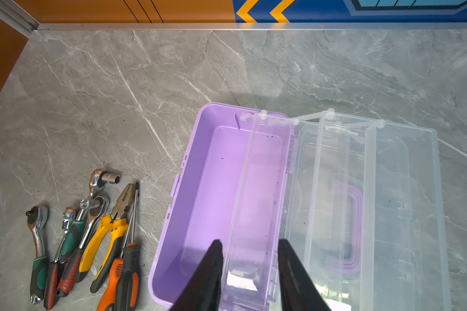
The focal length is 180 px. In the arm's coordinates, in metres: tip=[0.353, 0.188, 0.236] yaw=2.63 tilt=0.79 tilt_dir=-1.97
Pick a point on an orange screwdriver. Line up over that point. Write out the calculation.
Orange screwdriver: pixel (107, 301)
Spot straight below the gripper: (262, 221)
Error right in the picture ≈ -0.236 m
Error up in the picture ≈ -0.105 m
Picture right, in the arm's axes = (cos(yaw), sin(yaw)) = (cos(2.63), sin(2.63)) = (-0.872, 0.490)
Picture up, in the arm's axes = (-sin(yaw), cos(yaw)) = (-0.490, -0.872)
Move = error right * picture right + error up * picture up = -0.236 * (-0.872, 0.490) + (-0.105) * (-0.490, -0.872) = (0.257, -0.024) m
Target = tip + move = (0.353, 0.188) + (0.257, -0.024) = (0.610, 0.164) m
Length of the move = sqrt(0.257^2 + (-0.024)^2) = 0.258 m
Lined up to begin with (within 0.02 m)? 0.258 >= 0.02, so no
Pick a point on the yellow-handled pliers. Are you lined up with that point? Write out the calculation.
Yellow-handled pliers: pixel (112, 222)
Spot straight below the gripper: (262, 221)
Error right in the picture ≈ -0.263 m
Error up in the picture ≈ -0.002 m
Picture right, in the arm's axes = (cos(yaw), sin(yaw)) = (cos(2.63), sin(2.63)) = (-0.872, 0.490)
Picture up, in the arm's axes = (-sin(yaw), cos(yaw)) = (-0.490, -0.872)
Move = error right * picture right + error up * picture up = -0.263 * (-0.872, 0.490) + (-0.002) * (-0.490, -0.872) = (0.230, -0.127) m
Target = tip + move = (0.353, 0.188) + (0.230, -0.127) = (0.583, 0.061) m
Length of the move = sqrt(0.230^2 + (-0.127)^2) = 0.263 m
Lined up (within 0.02 m)? 0.263 >= 0.02, so no
